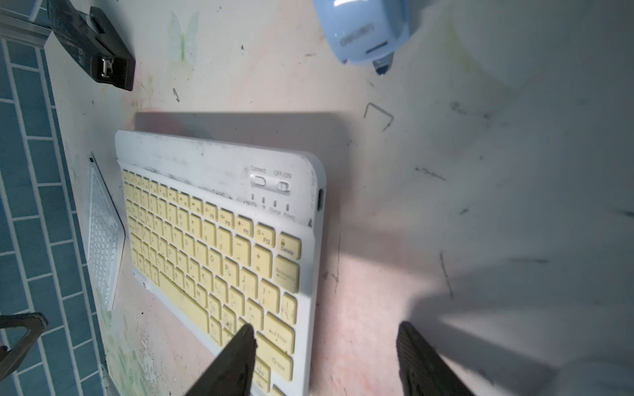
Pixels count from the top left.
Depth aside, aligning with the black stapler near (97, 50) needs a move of 19.8 centimeters left and 11.4 centimeters up.
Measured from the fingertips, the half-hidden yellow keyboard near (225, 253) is 7.8 centimeters away.
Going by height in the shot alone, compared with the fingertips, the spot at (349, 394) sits lower.
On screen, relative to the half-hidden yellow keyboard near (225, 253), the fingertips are lower.
